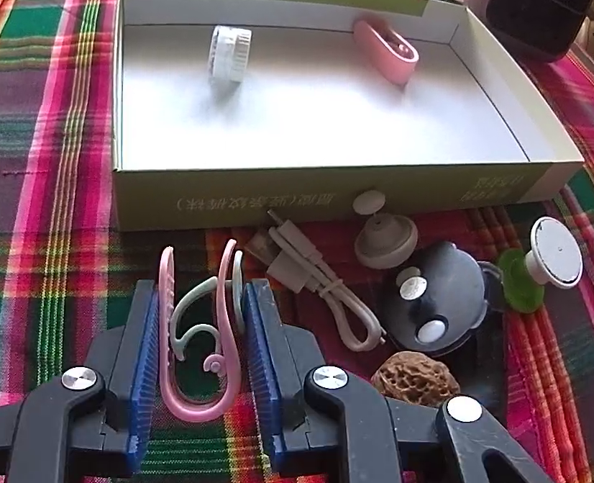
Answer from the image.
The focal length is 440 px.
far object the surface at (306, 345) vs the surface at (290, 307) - the surface at (290, 307)
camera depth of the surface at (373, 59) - 10.0in
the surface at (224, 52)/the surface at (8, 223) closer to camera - the surface at (8, 223)
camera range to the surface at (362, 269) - 7.0in
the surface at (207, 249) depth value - 6.4in
